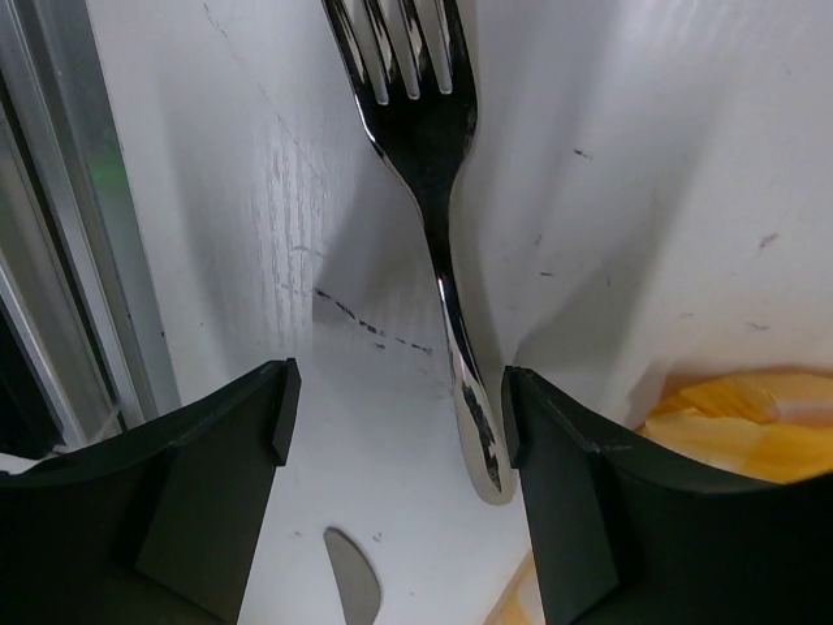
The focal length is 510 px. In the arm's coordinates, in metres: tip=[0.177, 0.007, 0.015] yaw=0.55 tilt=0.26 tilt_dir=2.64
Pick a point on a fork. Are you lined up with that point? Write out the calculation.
Fork: at (421, 133)
Spot straight below the gripper: (401, 349)
Offset right in the picture ≈ 0.006 m
Offset up in the picture ≈ 0.067 m
Picture right, in the arm's axes = (cos(yaw), sin(yaw)) = (cos(0.55), sin(0.55)) = (0.853, 0.523)
Picture up, in the arm's axes = (-sin(yaw), cos(yaw)) = (-0.523, 0.853)
Move = offset right × picture right + offset up × picture up = 0.006 × (0.853, 0.523) + 0.067 × (-0.523, 0.853) = (-0.030, 0.060) m
New position = tip + move = (0.177, 0.007) + (-0.030, 0.060) = (0.147, 0.067) m
Distance to move = √((-0.030)² + 0.060²) = 0.067 m
Lined up (within 0.02 m)? 0.067 ≥ 0.02, so no
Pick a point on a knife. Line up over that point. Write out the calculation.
Knife: at (359, 591)
Spot straight below the gripper: (401, 349)
Offset right in the picture ≈ -0.024 m
Offset up in the picture ≈ -0.169 m
Picture right, in the arm's axes = (cos(yaw), sin(yaw)) = (cos(0.55), sin(0.55)) = (0.853, 0.523)
Picture up, in the arm's axes = (-sin(yaw), cos(yaw)) = (-0.523, 0.853)
Move = offset right × picture right + offset up × picture up = -0.024 × (0.853, 0.523) + (-0.169) × (-0.523, 0.853) = (0.068, -0.157) m
New position = tip + move = (0.177, 0.007) + (0.068, -0.157) = (0.245, -0.150) m
Distance to move = √(0.068² + (-0.157)²) = 0.171 m
Lined up to begin with (within 0.02 m)? 0.171 ≥ 0.02, so no
